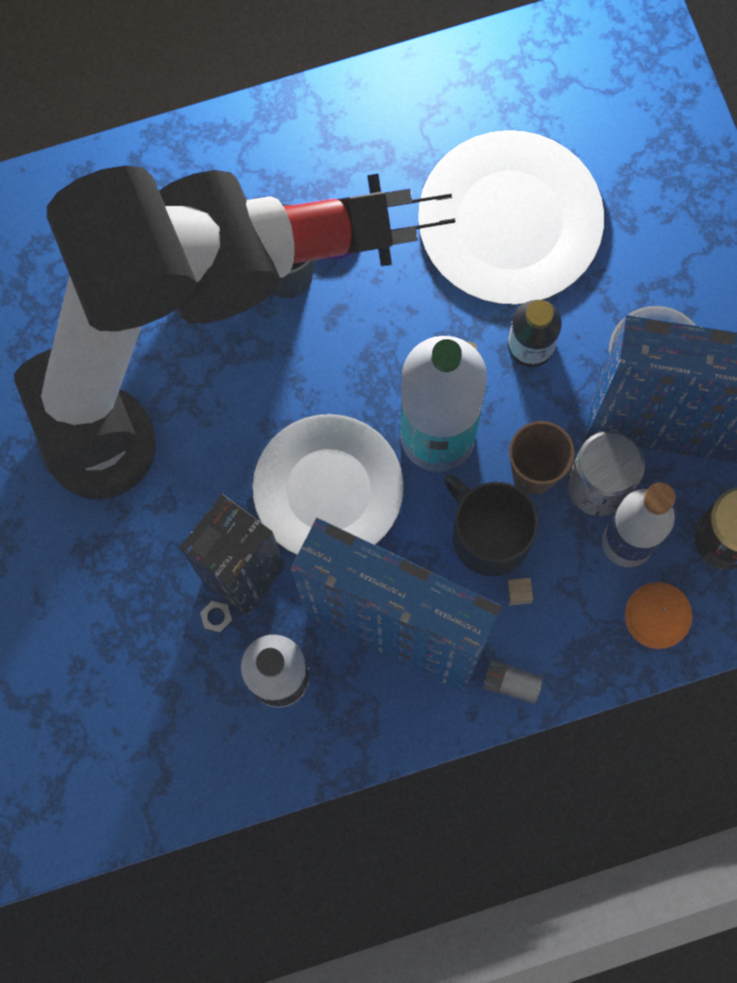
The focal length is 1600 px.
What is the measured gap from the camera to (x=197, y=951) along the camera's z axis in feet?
8.200

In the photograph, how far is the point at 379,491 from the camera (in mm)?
1858

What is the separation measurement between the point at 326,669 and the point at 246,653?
131 millimetres

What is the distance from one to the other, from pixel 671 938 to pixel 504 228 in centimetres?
94.1

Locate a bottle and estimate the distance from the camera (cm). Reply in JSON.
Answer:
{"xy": [441, 402], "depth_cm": 162.8}

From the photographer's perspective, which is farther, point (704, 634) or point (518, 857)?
point (518, 857)

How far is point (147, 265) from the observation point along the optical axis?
134.7 cm

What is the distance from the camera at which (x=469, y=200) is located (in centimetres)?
194.3

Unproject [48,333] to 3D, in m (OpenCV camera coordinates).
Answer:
(-0.383, -0.189, 1.916)

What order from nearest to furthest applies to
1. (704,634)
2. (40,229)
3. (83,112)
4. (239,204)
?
(239,204) < (704,634) < (40,229) < (83,112)

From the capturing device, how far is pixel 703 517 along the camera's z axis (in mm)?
1799

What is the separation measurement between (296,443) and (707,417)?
474 millimetres

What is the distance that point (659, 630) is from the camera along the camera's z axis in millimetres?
1762

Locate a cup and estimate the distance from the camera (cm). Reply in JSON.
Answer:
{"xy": [539, 456], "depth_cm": 186.9}

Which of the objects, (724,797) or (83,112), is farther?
(83,112)

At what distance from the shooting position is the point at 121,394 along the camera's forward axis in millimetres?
1861

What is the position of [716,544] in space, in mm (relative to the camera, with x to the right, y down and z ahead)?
(382, 59, 1761)

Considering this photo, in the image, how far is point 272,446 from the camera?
6.105ft

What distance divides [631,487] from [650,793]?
94.2 centimetres
